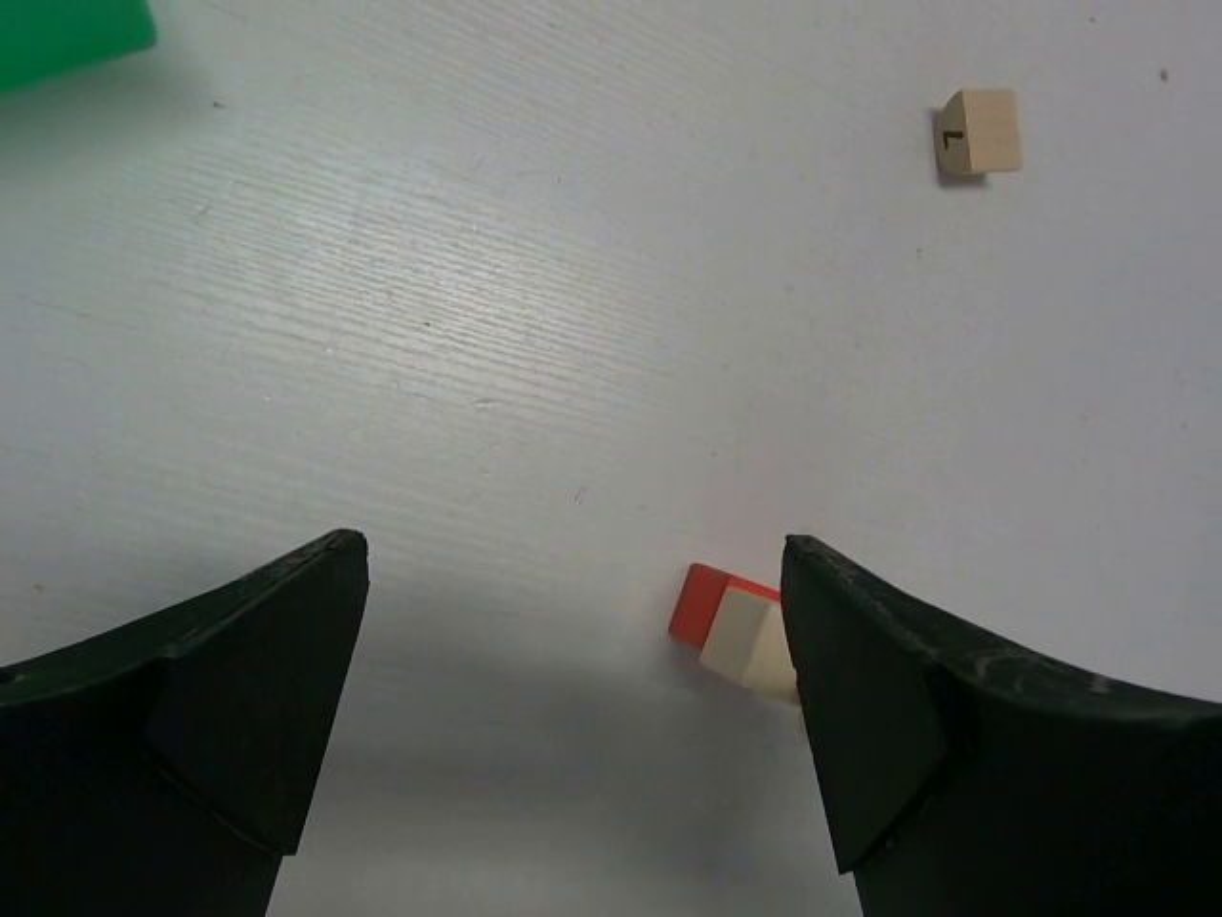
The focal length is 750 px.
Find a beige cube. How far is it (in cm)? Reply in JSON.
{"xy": [978, 142], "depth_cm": 31.4}
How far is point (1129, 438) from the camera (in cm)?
38.2
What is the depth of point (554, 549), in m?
0.276
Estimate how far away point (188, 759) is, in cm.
8.6
